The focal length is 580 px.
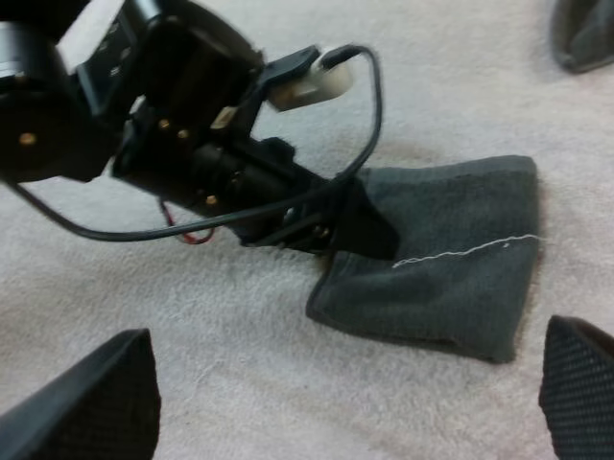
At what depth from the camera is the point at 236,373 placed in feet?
1.452

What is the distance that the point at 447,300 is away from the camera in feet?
1.353

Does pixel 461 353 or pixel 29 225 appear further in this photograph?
pixel 29 225

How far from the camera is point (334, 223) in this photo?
37.4cm

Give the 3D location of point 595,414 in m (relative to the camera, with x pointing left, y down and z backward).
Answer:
(-0.043, 0.027, -0.090)

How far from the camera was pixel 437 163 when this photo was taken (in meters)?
0.476

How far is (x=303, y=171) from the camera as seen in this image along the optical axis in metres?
0.360

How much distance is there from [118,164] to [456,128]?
0.927 feet

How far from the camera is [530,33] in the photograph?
1.671 ft

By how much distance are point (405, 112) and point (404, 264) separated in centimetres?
15.0

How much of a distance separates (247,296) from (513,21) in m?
0.336

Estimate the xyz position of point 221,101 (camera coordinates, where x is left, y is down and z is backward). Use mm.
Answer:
(48, -72, -304)

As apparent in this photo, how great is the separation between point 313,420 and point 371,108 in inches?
11.01

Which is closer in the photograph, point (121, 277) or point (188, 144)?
point (188, 144)

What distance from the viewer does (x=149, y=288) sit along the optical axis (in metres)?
0.513

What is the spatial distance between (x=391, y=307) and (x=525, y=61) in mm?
245

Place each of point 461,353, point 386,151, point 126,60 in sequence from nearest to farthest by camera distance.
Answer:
point 126,60
point 461,353
point 386,151

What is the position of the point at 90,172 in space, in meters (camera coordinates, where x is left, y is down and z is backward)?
(0.121, -0.036, -0.319)

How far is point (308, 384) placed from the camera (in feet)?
1.374

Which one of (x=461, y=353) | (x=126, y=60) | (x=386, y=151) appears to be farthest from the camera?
(x=386, y=151)

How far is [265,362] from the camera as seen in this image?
0.439 m

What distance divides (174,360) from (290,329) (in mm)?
100

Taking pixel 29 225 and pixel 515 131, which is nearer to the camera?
pixel 515 131
